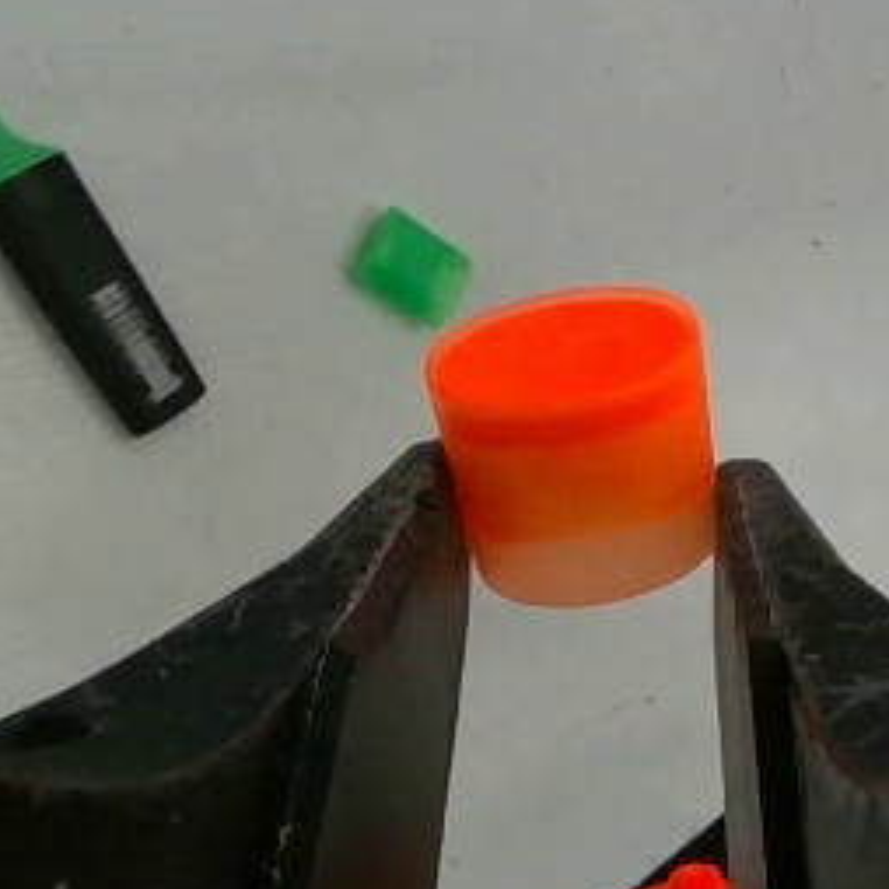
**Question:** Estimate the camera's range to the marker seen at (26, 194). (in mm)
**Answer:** Approximately 341 millimetres.

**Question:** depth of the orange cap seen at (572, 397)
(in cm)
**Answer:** 13 centimetres from the camera.

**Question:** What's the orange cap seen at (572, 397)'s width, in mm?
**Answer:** Around 26 millimetres, I'd say.

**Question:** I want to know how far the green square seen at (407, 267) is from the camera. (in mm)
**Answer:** Looks like 418 millimetres.

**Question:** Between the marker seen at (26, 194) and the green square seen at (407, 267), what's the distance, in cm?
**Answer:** 11 centimetres or so.

